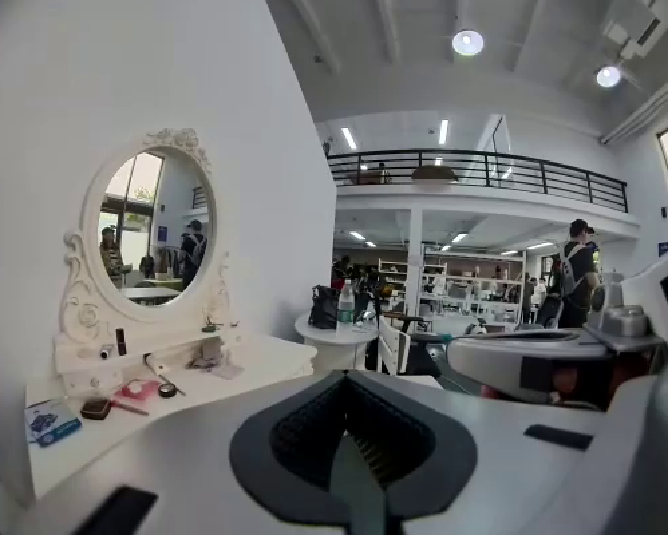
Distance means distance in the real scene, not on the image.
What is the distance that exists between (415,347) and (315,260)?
1065mm

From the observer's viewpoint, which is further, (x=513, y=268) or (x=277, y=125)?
(x=513, y=268)

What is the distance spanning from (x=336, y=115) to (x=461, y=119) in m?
2.92

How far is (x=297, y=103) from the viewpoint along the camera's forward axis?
1.25 meters

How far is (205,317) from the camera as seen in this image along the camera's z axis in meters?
0.75

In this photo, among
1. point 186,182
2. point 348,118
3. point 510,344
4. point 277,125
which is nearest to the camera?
point 510,344

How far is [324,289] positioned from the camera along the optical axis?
3.947 feet

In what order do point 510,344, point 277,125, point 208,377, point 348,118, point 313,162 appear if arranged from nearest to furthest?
1. point 510,344
2. point 208,377
3. point 277,125
4. point 313,162
5. point 348,118

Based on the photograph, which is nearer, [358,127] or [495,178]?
[495,178]

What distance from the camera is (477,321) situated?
2717mm

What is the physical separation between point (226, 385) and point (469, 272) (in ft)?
12.90

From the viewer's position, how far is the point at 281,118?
1114 millimetres

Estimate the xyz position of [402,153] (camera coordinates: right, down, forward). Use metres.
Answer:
(1.304, -2.249, 3.535)

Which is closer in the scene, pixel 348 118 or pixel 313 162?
pixel 313 162

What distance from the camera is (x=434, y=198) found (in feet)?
10.26

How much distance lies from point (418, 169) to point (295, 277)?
131.02 inches

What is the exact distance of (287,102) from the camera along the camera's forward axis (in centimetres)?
113.3

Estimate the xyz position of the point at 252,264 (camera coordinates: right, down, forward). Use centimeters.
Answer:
(-42.5, -1.9, 101.8)

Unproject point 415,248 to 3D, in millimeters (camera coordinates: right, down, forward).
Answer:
(1388, -340, 3282)

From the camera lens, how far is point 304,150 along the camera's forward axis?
4.683 feet

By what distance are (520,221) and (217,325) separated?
14.994 feet

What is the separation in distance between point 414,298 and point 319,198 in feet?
7.93

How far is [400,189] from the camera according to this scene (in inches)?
128.46
